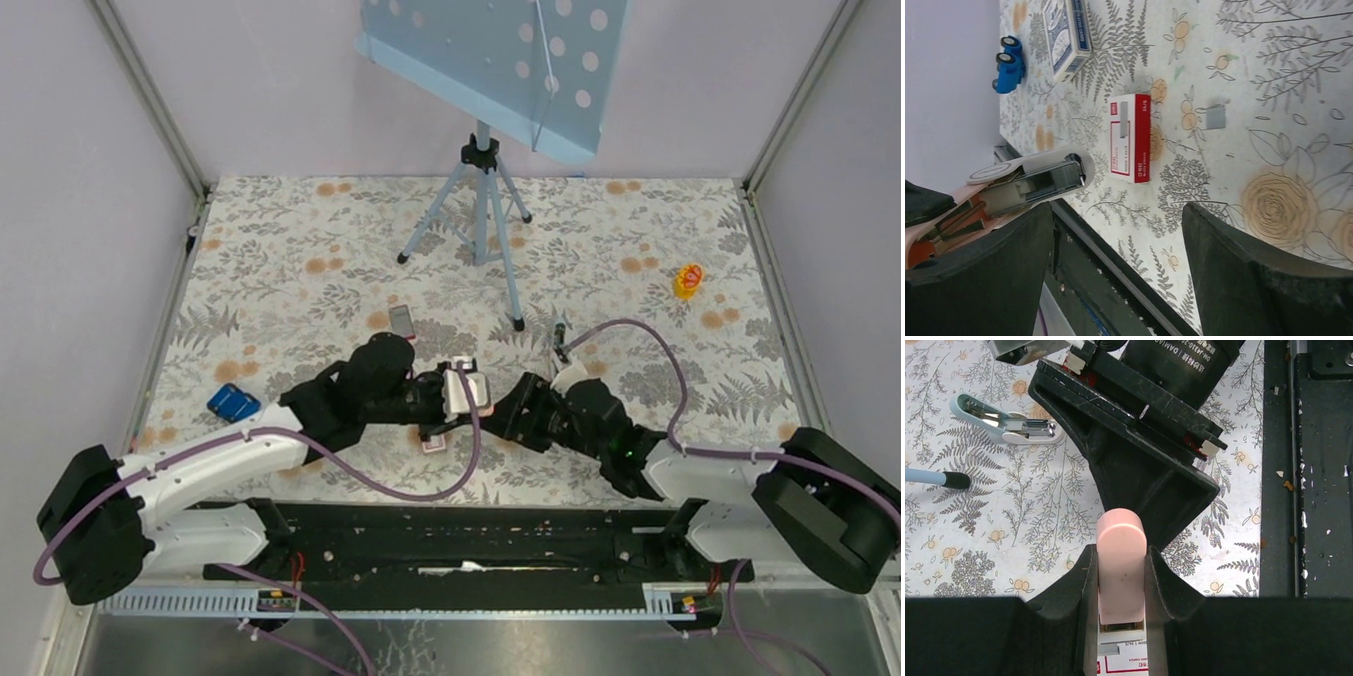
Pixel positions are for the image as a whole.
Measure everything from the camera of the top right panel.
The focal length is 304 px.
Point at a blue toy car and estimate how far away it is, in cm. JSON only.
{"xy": [1008, 63], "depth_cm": 44.3}
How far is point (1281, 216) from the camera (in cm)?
15.4
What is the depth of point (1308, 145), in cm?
14.1
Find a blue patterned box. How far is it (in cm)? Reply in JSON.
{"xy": [1067, 28], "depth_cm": 29.8}
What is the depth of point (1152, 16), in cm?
22.3
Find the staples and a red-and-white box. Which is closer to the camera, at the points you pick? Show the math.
Staples: pixel (1216, 117), depth ≈ 18.3 cm
Red-and-white box: pixel (1131, 138), depth ≈ 23.2 cm
Compare the depths: 18.3 < 23.2
Closer: staples
